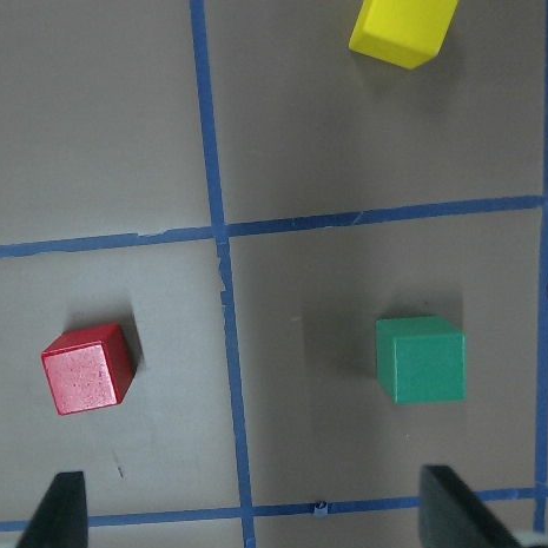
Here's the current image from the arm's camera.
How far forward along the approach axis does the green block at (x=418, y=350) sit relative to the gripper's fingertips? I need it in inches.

8.5 inches

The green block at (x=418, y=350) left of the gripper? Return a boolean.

false

